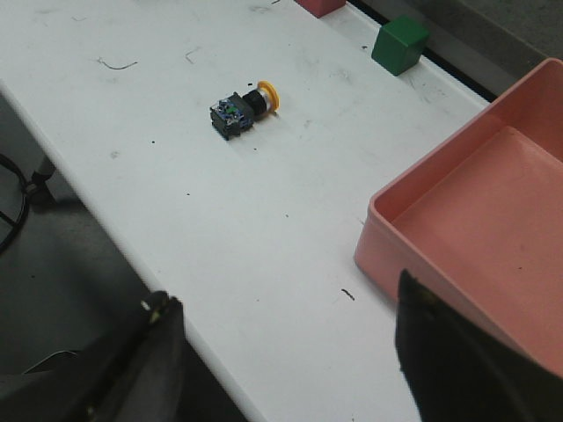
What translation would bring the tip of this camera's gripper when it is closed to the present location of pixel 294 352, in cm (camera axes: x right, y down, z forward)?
(1.0, 10.1, 26.3)

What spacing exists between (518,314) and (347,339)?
16.9 cm

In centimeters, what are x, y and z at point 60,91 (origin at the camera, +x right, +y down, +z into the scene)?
(-25.4, -12.7, 50.9)

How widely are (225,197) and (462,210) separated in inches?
10.09

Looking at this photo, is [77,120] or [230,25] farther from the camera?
[230,25]

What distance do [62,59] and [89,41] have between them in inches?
1.68

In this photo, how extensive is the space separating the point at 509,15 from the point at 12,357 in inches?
48.51

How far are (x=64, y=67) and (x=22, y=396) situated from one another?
0.546m

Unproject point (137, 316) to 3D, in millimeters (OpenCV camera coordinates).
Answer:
(-31, 25, 95)

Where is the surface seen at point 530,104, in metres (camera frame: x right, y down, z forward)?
(0.293, -0.113, 0.510)

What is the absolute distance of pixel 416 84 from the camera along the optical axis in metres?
0.578

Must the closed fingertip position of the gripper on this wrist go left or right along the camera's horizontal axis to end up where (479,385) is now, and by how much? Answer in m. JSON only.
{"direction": "right", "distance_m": 0.029}

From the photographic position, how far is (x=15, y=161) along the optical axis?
4.416 feet

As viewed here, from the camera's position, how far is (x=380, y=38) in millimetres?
569

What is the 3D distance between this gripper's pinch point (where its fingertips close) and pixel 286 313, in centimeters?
29.0

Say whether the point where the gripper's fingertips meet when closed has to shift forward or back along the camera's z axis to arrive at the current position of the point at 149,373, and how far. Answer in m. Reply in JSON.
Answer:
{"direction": "back", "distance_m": 0.025}

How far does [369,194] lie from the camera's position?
0.478 meters

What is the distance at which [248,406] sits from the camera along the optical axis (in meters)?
0.355

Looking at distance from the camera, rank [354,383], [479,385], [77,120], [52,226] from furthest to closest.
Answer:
1. [52,226]
2. [77,120]
3. [354,383]
4. [479,385]

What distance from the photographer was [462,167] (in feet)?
1.656

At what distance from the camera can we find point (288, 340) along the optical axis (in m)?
0.385

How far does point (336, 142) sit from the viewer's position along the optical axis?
0.514 m

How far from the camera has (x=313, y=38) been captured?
0.610 m

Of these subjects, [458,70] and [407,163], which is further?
[458,70]

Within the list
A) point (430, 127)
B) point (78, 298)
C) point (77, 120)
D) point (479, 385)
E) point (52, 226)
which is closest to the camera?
point (479, 385)

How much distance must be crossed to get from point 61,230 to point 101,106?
2.919 ft
